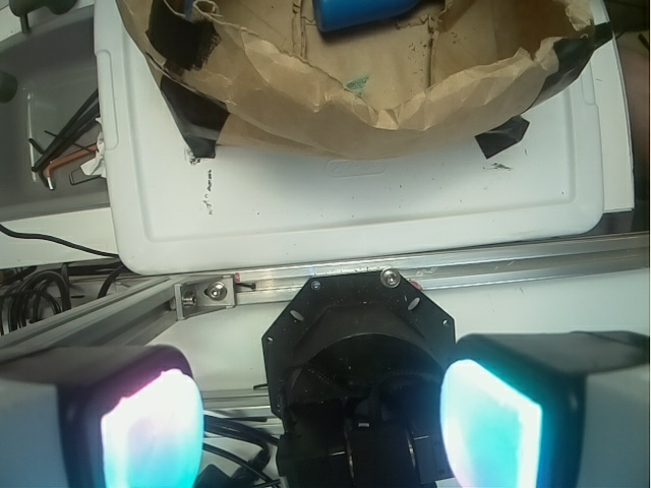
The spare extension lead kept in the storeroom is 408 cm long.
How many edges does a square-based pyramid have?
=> Eight edges
What's the z-distance of the aluminium rail located at (x=271, y=292) from the camera?
=> 29.5 centimetres
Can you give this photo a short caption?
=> Robot workspace seen from the gripper
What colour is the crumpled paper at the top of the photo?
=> Brown
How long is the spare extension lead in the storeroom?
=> The spare extension lead is 408 cm long.
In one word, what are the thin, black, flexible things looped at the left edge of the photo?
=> Cables
